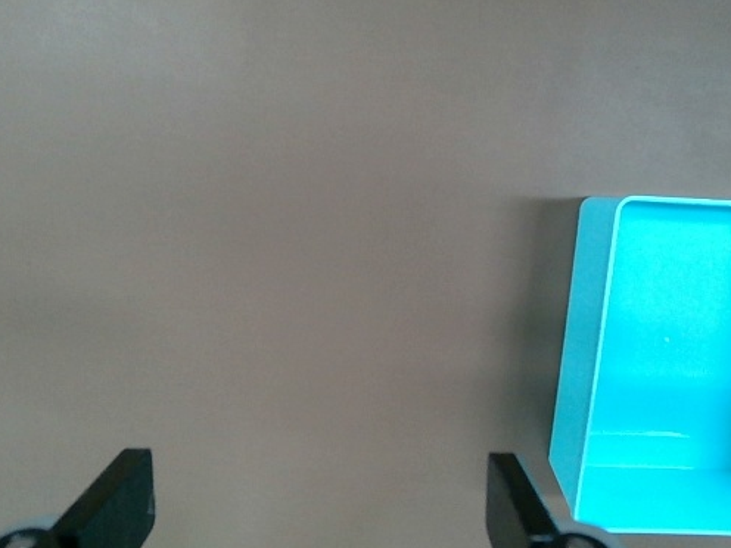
[INFO] the box at (574, 343) depth value: 579 millimeters.
[INFO] measured depth of the point at (187, 187): 559 millimeters.
[INFO] dist the point at (383, 165) to the point at (187, 187): 195 millimeters.
[INFO] farthest of the point at (62, 520) and the point at (87, 333): The point at (87, 333).
[INFO] the point at (383, 165) observed depth: 560 millimeters.
[INFO] farther from lens, the point at (120, 501) or the point at (83, 186): The point at (83, 186).
[INFO] the point at (263, 289) z distance from camera: 586 millimeters.
